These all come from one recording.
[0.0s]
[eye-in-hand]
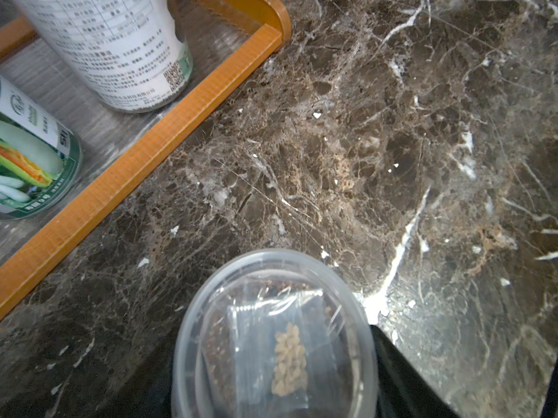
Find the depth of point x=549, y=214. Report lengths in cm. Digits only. 18.7
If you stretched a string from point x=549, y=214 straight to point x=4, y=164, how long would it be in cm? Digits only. 36.8
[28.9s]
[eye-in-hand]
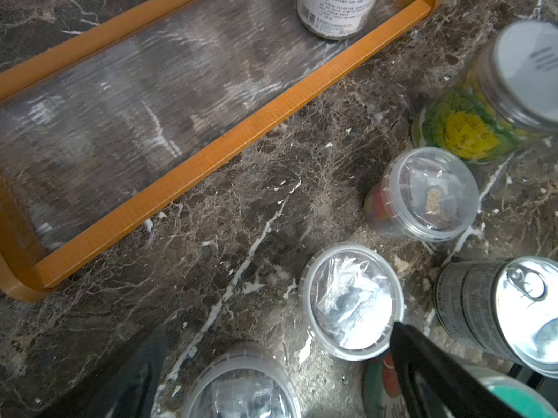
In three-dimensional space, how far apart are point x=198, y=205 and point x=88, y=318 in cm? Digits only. 12.2
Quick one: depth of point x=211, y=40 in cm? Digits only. 26.5
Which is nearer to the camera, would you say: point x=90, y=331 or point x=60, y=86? point x=90, y=331
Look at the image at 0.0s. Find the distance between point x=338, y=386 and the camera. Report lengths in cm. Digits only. 7.6
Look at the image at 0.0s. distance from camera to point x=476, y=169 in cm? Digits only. 19.7
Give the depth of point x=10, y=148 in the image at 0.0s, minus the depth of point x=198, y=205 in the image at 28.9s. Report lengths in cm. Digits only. -9.9
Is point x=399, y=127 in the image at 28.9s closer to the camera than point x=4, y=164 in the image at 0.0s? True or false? false
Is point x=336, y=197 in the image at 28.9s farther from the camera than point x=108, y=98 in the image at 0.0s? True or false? true
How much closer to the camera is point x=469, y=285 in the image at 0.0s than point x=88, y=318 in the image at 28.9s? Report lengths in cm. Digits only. 2.7
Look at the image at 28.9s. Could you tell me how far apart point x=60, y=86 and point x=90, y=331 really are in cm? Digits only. 22.8
